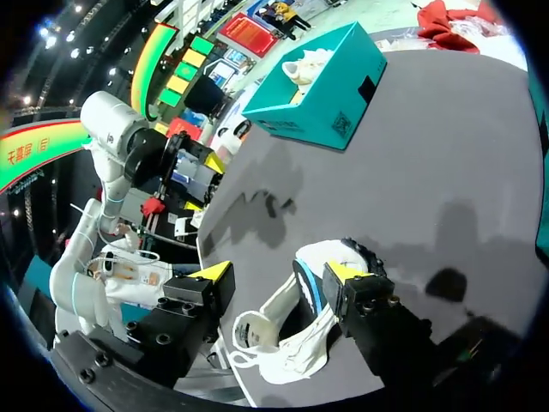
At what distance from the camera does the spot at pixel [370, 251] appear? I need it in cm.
about 22.7 cm
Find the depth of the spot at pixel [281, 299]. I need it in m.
about 0.215 m
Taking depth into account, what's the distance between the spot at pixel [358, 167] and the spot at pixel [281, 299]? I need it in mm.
about 252 mm
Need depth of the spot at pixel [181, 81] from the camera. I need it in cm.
about 553.3 cm
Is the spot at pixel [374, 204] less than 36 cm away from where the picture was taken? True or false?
true
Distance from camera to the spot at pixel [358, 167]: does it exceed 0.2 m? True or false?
true
